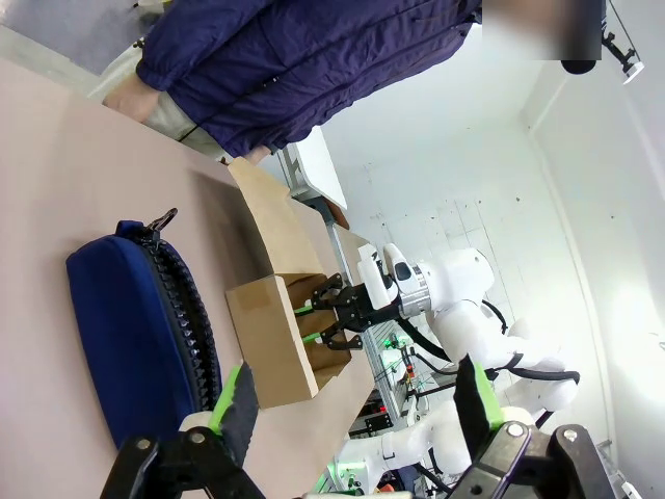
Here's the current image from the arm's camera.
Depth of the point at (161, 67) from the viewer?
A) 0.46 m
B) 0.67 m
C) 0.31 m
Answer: A)
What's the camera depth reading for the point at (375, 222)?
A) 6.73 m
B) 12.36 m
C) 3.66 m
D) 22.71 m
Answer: C)
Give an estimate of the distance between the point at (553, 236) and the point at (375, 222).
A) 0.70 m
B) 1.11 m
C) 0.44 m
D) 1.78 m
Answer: D)
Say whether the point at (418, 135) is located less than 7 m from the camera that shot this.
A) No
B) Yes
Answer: B)
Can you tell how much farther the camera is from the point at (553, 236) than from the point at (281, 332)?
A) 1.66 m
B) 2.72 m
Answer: B)
